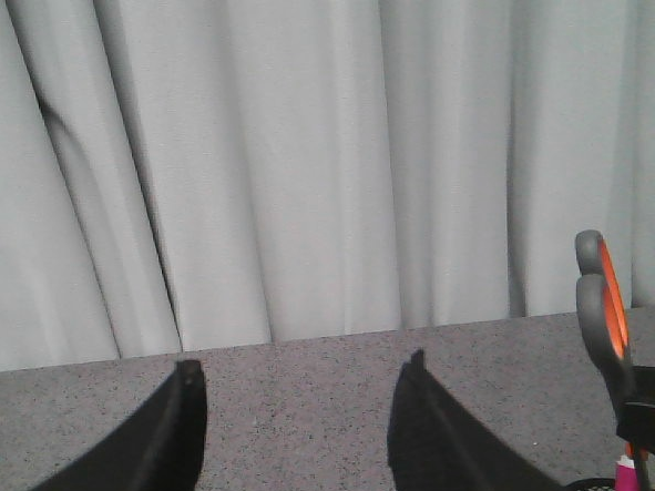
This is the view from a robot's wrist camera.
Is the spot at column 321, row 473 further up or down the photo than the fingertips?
down
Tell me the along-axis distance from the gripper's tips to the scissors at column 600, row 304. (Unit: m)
about 0.135 m
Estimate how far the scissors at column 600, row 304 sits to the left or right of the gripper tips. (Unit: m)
0.144 m right
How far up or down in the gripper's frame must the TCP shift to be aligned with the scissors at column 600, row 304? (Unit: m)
0.046 m down
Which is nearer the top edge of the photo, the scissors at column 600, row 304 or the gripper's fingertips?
the scissors at column 600, row 304
